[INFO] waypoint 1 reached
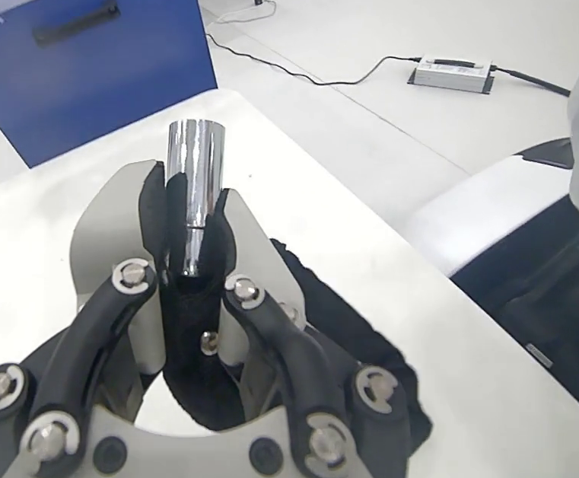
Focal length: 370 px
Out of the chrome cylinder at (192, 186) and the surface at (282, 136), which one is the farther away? The surface at (282, 136).
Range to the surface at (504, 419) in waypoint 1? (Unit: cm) 29.4cm.
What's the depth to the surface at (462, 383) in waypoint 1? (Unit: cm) 31.0cm.
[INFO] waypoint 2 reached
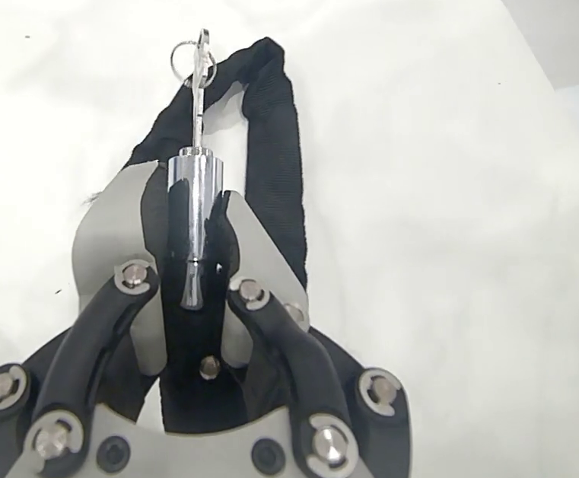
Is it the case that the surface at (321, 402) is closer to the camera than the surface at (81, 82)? Yes.
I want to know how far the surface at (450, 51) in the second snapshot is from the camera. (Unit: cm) 26.3cm.
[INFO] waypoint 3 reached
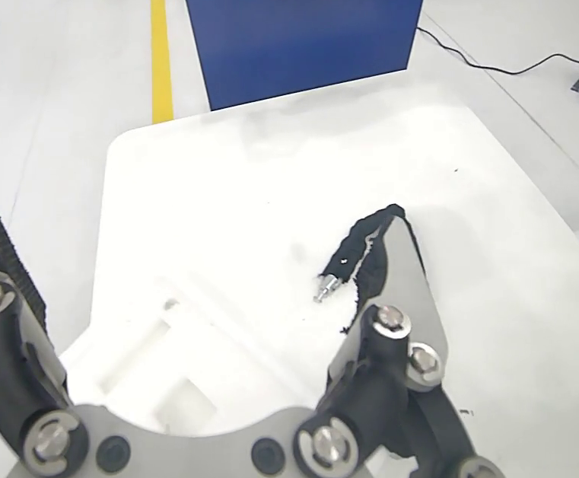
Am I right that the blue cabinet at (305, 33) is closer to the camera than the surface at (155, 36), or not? Yes.
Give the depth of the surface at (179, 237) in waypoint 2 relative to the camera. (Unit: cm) 10.9cm.
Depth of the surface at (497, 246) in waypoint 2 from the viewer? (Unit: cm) 23.8cm.
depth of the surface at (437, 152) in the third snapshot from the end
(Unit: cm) 136.5cm.
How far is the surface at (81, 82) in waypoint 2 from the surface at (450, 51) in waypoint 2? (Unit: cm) 24.9cm.
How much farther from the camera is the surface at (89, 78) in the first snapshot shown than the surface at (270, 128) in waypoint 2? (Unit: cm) 32.9cm.
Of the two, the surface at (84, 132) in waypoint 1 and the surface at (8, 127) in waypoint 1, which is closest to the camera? The surface at (8, 127) in waypoint 1.
